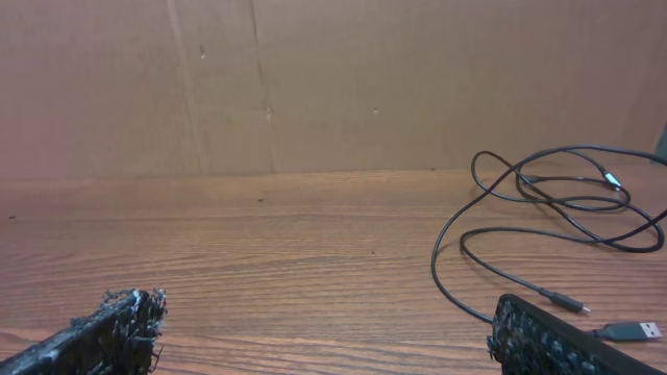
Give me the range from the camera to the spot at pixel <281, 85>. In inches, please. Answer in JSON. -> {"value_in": 23.2}
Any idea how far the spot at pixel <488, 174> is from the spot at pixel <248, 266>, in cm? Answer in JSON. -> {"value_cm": 42.9}
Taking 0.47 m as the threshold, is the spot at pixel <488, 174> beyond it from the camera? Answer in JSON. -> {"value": true}
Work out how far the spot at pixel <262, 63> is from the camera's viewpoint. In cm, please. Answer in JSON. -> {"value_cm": 57.7}
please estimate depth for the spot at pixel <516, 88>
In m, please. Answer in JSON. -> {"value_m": 0.553}
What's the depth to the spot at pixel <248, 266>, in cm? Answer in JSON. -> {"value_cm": 40.5}
